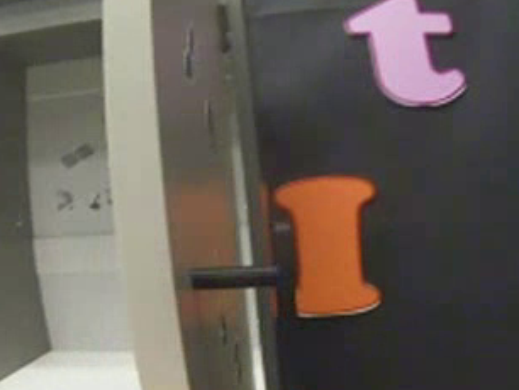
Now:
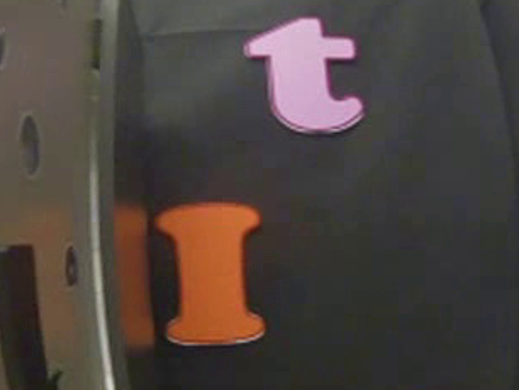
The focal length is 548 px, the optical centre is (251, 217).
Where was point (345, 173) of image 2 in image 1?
[453, 145]
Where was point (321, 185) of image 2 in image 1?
[431, 157]
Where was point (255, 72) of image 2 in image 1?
[358, 48]
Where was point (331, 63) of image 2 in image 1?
[430, 38]
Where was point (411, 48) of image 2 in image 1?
[504, 22]
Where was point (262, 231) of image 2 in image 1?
[375, 203]
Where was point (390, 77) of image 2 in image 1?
[488, 50]
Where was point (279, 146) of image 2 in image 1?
[387, 120]
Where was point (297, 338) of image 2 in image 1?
[411, 307]
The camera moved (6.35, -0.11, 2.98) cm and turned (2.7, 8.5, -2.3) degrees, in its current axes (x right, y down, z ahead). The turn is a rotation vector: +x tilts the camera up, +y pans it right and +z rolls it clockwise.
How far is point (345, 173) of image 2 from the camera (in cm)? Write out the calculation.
Same point in image 1: (453, 145)
Lens distortion: too large to triangulate
Depth by eye ≈ 99.1 cm
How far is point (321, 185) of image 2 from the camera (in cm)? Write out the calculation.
Same point in image 1: (431, 157)
Lens distortion: too large to triangulate
Depth by eye ≈ 98.9 cm
